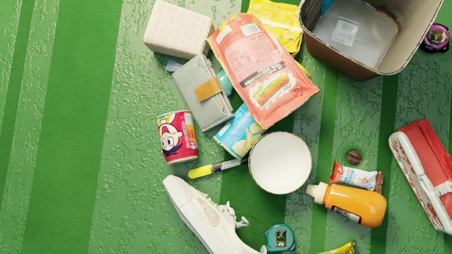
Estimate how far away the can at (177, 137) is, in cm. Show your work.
Opposite edges: (172, 111), (182, 162)
True span ≈ 9.9 cm
Span in the image = √((182 - 172)² + (162 - 111)²) = 52 px
Focal length ≈ 480 px
Distance = focal length × true span / span in the image = 480 × 9.9 / 52 = 91.4 cm
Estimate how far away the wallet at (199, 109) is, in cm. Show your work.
Opposite edges: (187, 61), (219, 124)
True span ≈ 13.3 cm
Span in the image = √((219 - 187)² + (124 - 61)²) = 71 px
Distance = focal length × true span / span in the image = 480 × 13.3 / 71 = 89.9 cm
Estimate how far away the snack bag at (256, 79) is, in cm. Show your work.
Opposite edges: (222, 22), (293, 111)
True span ≈ 20.6 cm
Span in the image = √((293 - 222)² + (111 - 22)²) = 114 px
Distance = focal length × true span / span in the image = 480 × 20.6 / 114 = 86.7 cm
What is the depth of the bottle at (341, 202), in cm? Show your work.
Opposite edges: (307, 184), (384, 217)
True span ≈ 15.5 cm
Span in the image = √((384 - 307)² + (217 - 184)²) = 84 px
Distance = focal length × true span / span in the image = 480 × 15.5 / 84 = 88.6 cm
